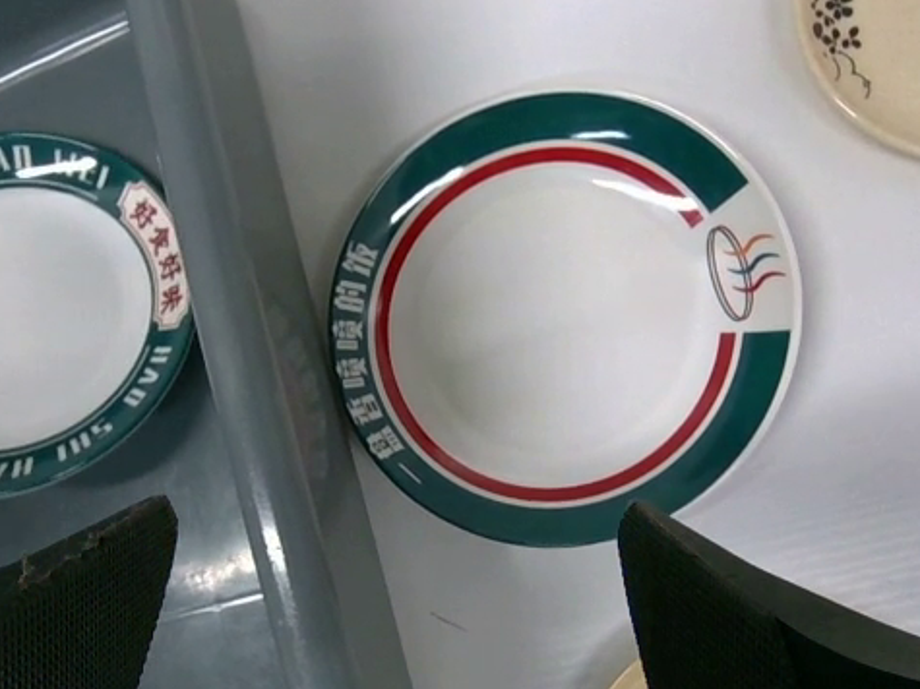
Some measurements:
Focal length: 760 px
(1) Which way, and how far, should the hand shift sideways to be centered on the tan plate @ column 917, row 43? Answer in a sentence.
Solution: It's 0.207 metres right.
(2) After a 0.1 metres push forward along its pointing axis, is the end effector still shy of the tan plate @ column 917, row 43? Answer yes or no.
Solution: Yes.
